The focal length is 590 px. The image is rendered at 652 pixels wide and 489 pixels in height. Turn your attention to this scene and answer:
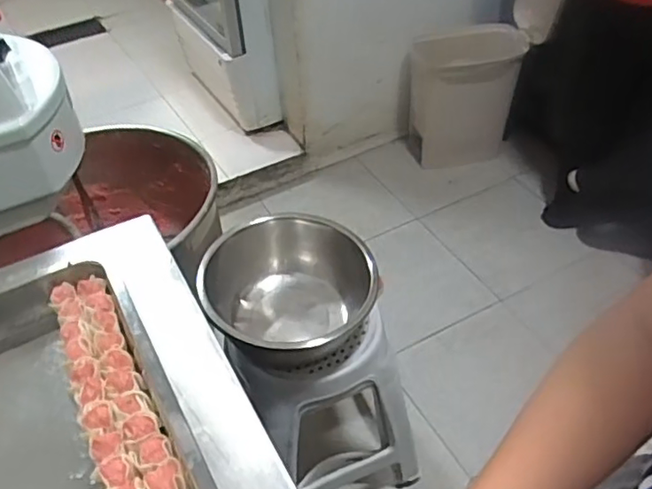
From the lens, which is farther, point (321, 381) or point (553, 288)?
point (553, 288)

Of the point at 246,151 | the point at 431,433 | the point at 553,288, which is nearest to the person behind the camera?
the point at 431,433

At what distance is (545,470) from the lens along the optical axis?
14.39 inches

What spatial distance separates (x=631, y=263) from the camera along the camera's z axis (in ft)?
5.680

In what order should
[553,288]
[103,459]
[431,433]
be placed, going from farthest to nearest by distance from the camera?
[553,288]
[431,433]
[103,459]

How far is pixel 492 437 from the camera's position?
1.409 meters

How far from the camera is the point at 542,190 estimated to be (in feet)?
6.527

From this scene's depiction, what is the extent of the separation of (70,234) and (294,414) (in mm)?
601

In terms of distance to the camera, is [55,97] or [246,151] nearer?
[55,97]

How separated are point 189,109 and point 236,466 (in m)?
2.092

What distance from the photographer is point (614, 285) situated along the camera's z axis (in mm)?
1667

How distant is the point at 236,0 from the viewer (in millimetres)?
1862

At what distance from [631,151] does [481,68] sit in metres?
0.503

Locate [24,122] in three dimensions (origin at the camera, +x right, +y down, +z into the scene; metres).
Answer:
(-0.423, -0.171, 0.807)

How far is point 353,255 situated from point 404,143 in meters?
1.271

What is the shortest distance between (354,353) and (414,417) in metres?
0.503

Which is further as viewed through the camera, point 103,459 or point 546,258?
point 546,258

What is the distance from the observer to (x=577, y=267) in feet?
5.737

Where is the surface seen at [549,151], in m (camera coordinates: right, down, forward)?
(0.761, -0.319, 2.027)

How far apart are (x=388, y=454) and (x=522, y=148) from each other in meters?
1.254

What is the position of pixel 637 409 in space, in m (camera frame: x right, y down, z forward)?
(0.187, 0.100, 0.360)

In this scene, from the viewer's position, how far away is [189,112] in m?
2.403

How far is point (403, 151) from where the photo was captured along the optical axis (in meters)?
2.244
